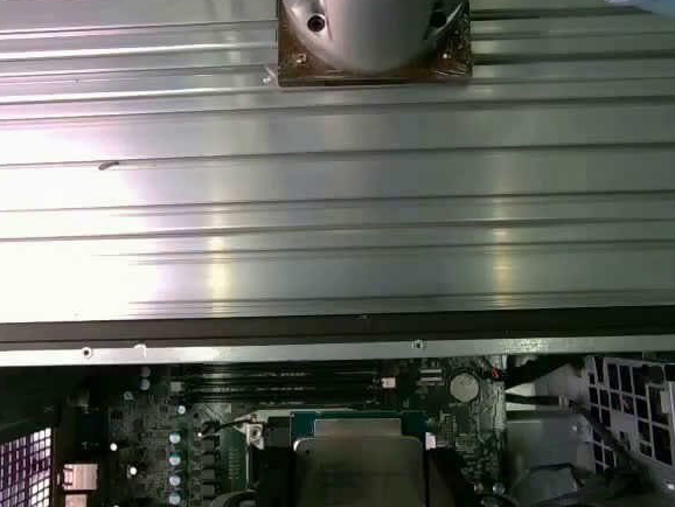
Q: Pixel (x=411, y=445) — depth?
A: approximately 0.142 meters
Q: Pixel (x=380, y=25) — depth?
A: approximately 0.340 meters
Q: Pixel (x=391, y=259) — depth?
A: approximately 0.373 meters
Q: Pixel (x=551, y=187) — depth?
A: approximately 0.380 meters
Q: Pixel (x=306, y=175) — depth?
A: approximately 0.382 meters
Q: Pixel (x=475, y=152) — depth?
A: approximately 0.384 meters
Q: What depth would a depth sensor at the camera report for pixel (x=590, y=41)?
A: approximately 0.398 meters
